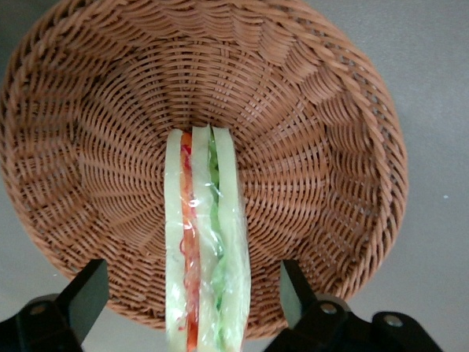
Estimate the left/right move needed to align the gripper with the basket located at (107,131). Answer in m. Leave out the unit. Positive means right.
Answer: -0.079
What is the remaining forward travel for the fingers to reach the sandwich? Answer in m. Leave out the unit.
Answer: 0.027
Camera frame question: should the TCP go up or down to point at the basket?
Answer: up
